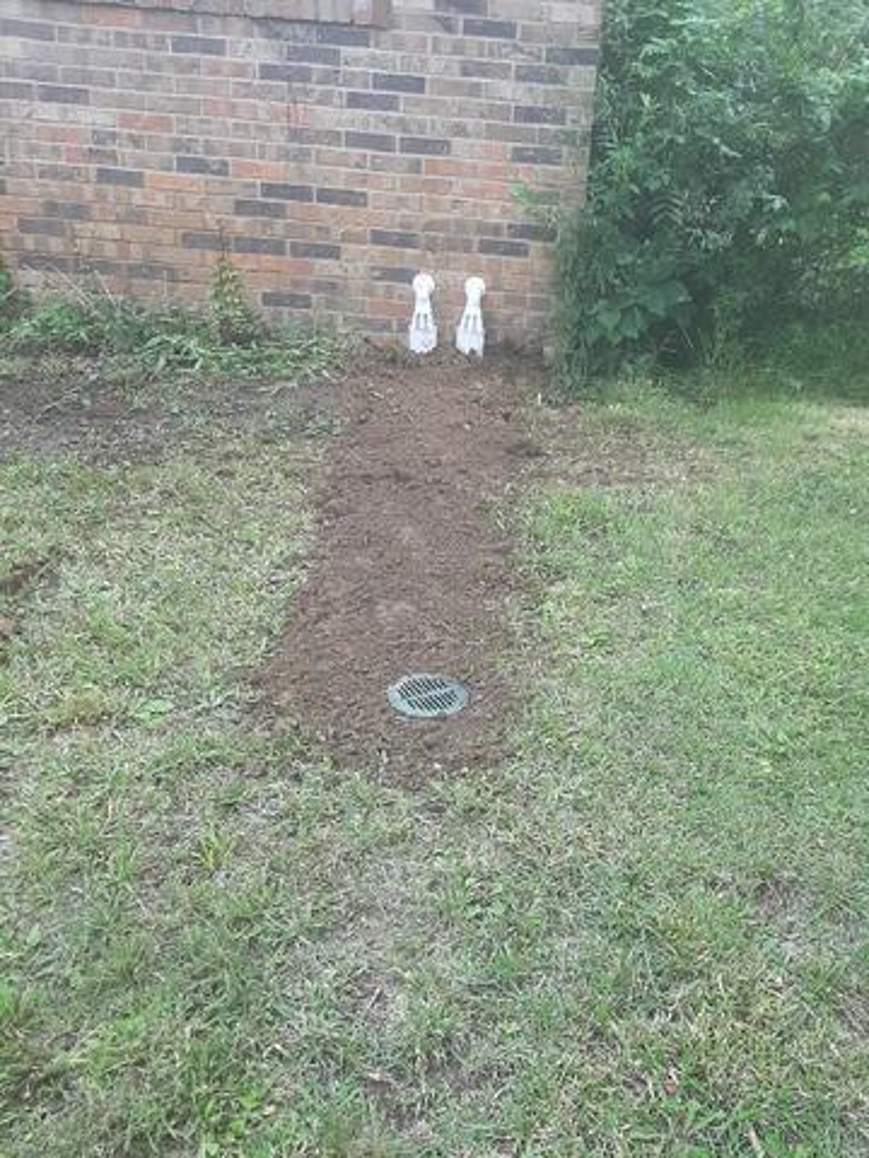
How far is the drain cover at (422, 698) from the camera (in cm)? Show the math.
Edge pixels: (386, 694), (468, 694)
Real size ≈ 20.3 cm
Size in pixels = 468 − 386 = 82 px
Focal length ≈ 1090 px
Distance = focal length × real size ÷ size in pixels = 1090 × 20.3 ÷ 82 = 269.8 cm
